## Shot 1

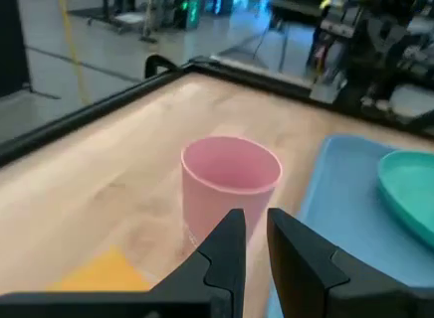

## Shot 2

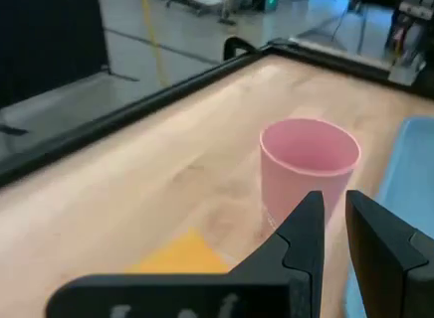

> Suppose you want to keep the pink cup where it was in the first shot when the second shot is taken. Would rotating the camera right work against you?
no
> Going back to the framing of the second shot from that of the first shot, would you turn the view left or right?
left
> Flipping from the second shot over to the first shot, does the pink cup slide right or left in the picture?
left
